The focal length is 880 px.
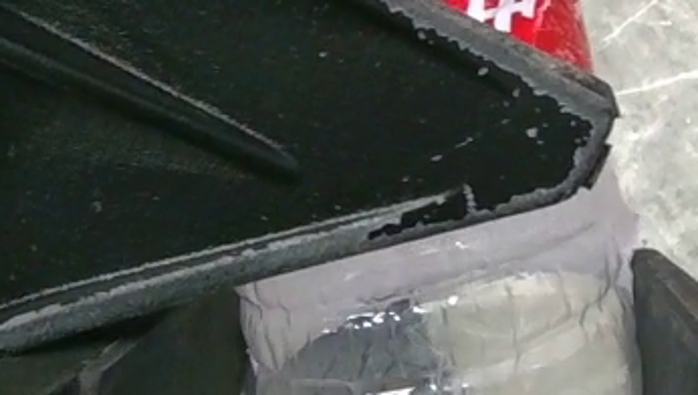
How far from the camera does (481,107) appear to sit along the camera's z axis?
93 mm

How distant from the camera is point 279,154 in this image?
98mm

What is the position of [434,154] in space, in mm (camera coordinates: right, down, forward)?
(10, -5, 96)

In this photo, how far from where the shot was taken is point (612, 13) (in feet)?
1.54

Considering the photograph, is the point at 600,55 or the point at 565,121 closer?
the point at 565,121

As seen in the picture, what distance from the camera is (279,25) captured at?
0.10 metres

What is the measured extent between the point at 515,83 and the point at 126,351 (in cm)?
5.1

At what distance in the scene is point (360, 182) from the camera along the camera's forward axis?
0.321 feet

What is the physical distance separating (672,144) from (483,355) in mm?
362

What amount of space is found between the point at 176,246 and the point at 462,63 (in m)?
0.04

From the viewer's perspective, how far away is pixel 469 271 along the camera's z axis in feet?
0.39

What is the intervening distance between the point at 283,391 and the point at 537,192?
56mm

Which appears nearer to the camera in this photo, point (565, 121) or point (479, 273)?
point (565, 121)

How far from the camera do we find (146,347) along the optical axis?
0.345 feet

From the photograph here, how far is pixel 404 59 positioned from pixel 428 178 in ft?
0.04

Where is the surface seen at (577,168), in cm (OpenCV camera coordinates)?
(2.5, -0.3, 9.4)

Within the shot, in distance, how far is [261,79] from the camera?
0.316ft

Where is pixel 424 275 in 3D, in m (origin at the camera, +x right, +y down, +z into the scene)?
(0.011, 0.011, 0.120)

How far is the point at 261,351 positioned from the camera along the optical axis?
13.5 cm

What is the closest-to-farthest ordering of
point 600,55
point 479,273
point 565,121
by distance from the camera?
1. point 565,121
2. point 479,273
3. point 600,55

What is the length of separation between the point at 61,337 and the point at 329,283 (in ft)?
0.12

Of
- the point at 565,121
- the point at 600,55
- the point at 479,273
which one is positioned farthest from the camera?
the point at 600,55

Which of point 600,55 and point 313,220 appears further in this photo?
point 600,55
